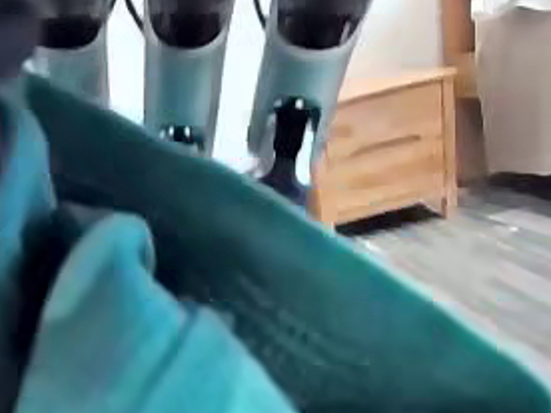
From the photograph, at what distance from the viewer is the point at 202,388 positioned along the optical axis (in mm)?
75

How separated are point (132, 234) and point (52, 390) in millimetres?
24

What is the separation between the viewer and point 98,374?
0.073m

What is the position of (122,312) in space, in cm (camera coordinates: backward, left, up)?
(-7.7, 1.9, -1.3)

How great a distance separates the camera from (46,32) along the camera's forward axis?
0.134m

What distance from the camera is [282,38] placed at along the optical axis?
0.149 meters

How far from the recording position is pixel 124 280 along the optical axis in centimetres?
7.9

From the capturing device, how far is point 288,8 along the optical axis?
145 millimetres

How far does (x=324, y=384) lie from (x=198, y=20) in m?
0.085

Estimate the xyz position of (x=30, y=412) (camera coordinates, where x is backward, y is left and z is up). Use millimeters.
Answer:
(-71, 30, -25)

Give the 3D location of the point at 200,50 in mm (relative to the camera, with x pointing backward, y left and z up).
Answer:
(-151, 18, 35)

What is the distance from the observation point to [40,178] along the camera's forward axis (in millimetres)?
101

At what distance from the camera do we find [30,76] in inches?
4.37

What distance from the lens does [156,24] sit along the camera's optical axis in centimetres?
14.7
